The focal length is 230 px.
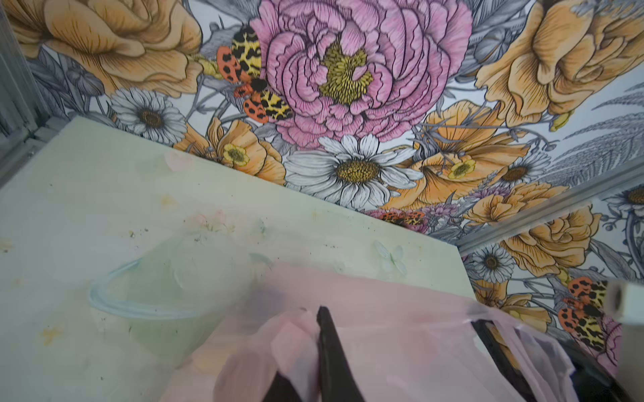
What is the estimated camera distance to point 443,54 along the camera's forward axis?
36.1 cm

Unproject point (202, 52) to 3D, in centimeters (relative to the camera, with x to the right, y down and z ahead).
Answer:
(-17.5, -20.7, 35.0)

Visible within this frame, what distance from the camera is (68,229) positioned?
13.54 inches

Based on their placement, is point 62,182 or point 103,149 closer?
point 62,182

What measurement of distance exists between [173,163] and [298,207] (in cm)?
28.8

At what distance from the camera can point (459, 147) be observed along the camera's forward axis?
0.51 metres

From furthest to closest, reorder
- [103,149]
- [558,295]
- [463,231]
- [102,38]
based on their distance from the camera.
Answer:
[463,231], [558,295], [103,149], [102,38]

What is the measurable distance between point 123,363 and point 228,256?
190mm

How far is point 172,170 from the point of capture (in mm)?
466

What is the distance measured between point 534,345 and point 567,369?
0.071 ft

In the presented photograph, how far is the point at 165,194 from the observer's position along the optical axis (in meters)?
0.44

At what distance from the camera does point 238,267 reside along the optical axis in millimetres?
433

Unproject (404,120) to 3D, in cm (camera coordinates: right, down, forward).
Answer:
(17.8, -13.9, 44.9)

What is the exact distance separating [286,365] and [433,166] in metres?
0.58

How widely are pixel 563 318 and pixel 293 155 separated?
813 millimetres

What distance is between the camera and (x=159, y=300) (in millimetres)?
351

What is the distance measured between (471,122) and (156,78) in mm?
593

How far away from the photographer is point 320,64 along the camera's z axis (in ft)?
1.21

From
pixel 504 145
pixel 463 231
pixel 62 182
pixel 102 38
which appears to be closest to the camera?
pixel 102 38

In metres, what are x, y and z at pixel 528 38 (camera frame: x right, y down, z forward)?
(0.328, -0.224, 0.345)

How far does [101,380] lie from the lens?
28.2 centimetres

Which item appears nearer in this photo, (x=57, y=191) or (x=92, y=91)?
(x=57, y=191)

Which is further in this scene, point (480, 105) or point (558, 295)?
point (558, 295)
